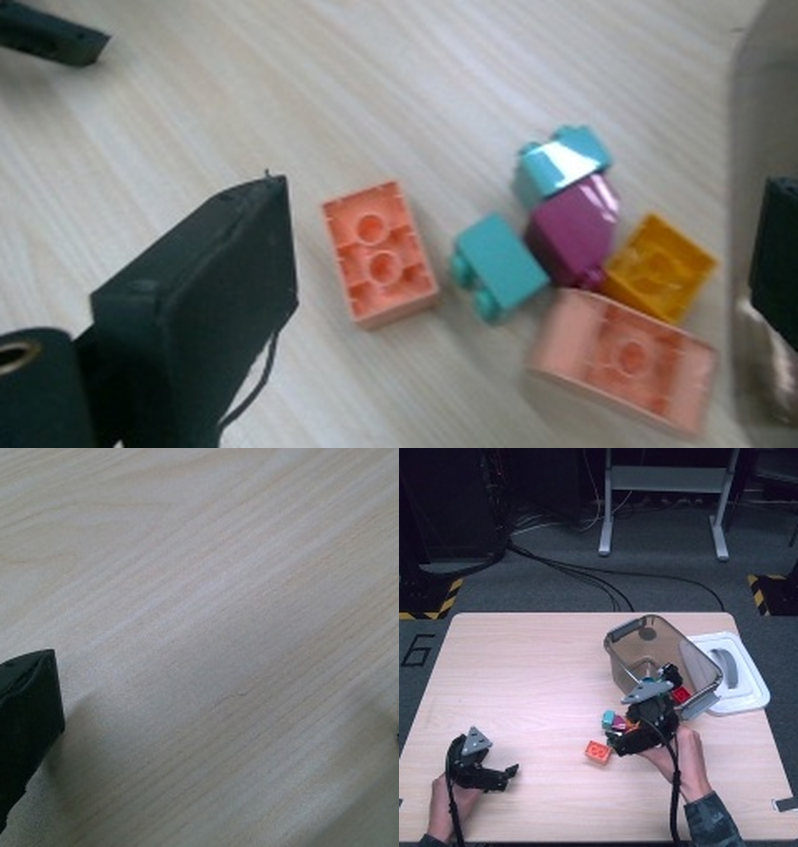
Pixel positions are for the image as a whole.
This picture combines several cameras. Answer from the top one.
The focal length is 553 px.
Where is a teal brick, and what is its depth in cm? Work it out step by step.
Pixel: (500, 264)
Endpoints: (464, 231), (518, 303)
Span in the image = √((518 − 464)² + (303 − 231)²) = 90 px
Actual span ≈ 3.2 cm
Distance from the camera = focal length × actual span ÷ span in the image = 553 × 3.2 ÷ 90 = 19.7 cm
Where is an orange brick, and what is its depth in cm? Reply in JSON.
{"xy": [381, 252], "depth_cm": 20.3}
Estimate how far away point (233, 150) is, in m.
0.24
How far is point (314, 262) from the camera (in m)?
0.22
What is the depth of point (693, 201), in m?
0.24
